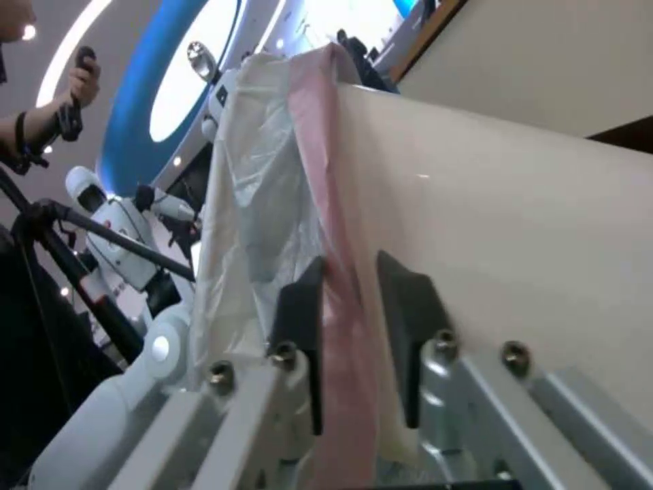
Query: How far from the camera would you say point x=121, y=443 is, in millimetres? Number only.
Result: 379
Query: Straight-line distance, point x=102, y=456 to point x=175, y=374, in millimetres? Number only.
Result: 101
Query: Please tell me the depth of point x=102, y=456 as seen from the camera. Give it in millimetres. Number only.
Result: 373
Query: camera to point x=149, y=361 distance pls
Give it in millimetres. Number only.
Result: 391
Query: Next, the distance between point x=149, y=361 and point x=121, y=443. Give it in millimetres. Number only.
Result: 74
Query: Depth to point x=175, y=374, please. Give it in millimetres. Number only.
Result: 391
